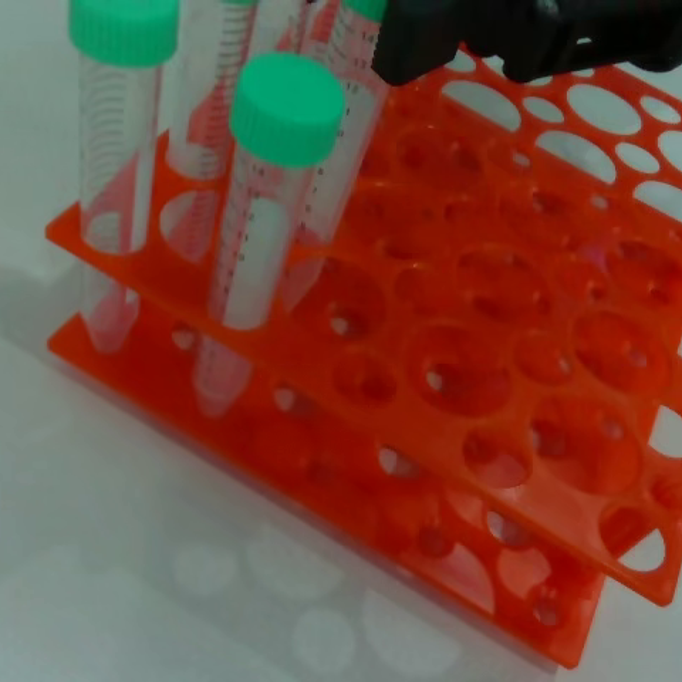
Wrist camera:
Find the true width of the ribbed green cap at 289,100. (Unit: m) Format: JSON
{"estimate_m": 0.017}
